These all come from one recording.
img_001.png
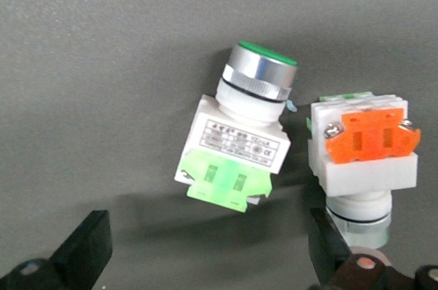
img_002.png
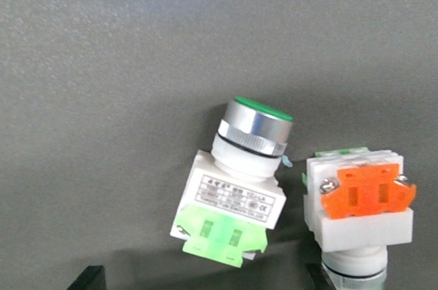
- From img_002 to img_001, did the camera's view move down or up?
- down
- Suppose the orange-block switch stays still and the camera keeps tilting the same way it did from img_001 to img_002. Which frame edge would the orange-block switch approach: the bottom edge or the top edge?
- the bottom edge
